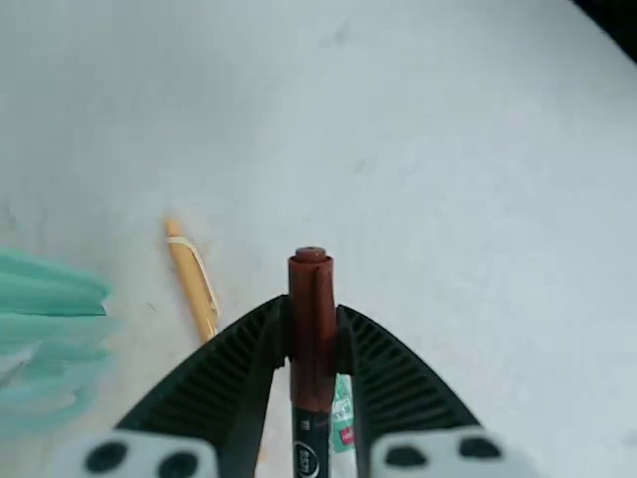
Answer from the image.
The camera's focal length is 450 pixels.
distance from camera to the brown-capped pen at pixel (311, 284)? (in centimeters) The camera is 12.6 cm from the brown-capped pen at pixel (311, 284).
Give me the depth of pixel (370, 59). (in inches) About 10.9 in.
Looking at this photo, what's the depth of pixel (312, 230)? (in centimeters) Its depth is about 26.6 cm.
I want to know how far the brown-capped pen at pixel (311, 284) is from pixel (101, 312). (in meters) The distance is about 0.166 m.
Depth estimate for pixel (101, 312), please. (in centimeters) It's about 24.1 cm away.
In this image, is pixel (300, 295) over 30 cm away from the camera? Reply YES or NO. NO
